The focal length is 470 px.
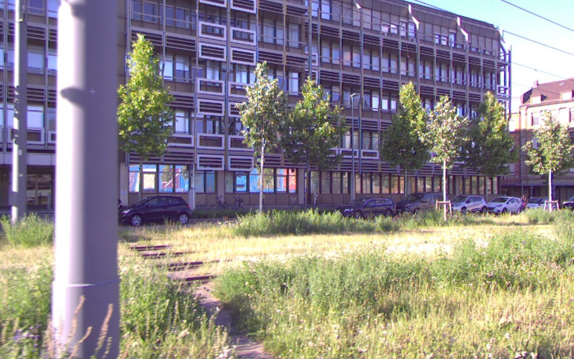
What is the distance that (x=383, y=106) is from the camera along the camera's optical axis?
4831 cm

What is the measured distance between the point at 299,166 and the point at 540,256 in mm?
33070

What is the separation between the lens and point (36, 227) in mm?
10915

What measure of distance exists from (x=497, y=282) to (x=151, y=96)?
22.9 m

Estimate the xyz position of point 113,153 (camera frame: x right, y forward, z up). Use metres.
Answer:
(-1.01, 2.72, 0.14)

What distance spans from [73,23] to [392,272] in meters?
5.12

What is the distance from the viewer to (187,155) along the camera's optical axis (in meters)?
35.7

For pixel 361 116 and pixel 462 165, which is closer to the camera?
pixel 361 116

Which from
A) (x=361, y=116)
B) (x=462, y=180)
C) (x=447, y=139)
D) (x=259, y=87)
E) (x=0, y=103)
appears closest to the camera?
(x=259, y=87)

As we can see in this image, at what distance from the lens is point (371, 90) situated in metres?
49.1

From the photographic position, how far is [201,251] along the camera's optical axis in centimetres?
952

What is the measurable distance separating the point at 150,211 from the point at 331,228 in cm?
1222

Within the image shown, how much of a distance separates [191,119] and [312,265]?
31913 millimetres

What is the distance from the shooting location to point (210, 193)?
36794 mm

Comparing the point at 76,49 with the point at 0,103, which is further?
the point at 0,103

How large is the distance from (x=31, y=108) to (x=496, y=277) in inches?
1342

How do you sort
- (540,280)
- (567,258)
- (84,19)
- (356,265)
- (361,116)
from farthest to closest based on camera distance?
(361,116)
(567,258)
(540,280)
(356,265)
(84,19)

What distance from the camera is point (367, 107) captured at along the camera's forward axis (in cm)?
4854

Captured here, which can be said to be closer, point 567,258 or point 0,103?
point 567,258

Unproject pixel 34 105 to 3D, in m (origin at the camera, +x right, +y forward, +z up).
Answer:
(-17.93, 32.95, 5.06)

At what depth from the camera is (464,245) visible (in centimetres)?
778

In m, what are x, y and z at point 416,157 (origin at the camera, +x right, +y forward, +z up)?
(10.61, 39.54, 1.74)

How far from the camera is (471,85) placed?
56.7 m
